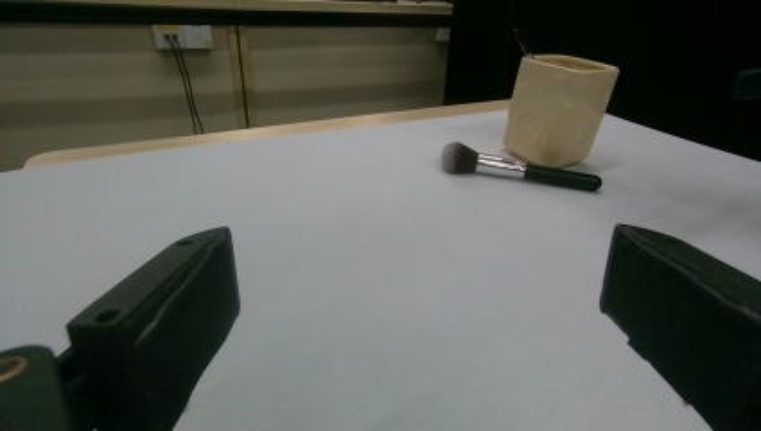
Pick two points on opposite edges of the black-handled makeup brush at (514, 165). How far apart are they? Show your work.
Real size ~ 16.1 cm
Edges: (442, 156), (598, 176)
Apparent size = sqrt((598 - 442)**2 + (176 - 156)**2) = 157 px
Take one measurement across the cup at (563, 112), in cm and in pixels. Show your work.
Real size ~ 9.5 cm
Edges: (512, 99), (599, 121)
Apparent size = sqrt((599 - 512)**2 + (121 - 99)**2) = 90 px
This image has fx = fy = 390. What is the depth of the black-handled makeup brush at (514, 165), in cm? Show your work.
Depth = focal length * real size / apparent size = 390 * 16.1 / 157 = 40.0 cm
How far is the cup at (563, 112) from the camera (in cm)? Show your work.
Depth = focal length * real size / apparent size = 390 * 9.5 / 90 = 41.2 cm
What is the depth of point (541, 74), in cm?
40.2
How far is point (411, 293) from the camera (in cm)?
25.6
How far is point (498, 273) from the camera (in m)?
0.28
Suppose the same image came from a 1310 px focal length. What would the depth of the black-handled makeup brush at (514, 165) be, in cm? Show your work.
Depth = focal length * real size / apparent size = 1310 * 16.1 / 157 = 134.3 cm
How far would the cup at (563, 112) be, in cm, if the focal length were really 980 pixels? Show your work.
Depth = focal length * real size / apparent size = 980 * 9.5 / 90 = 103.4 cm
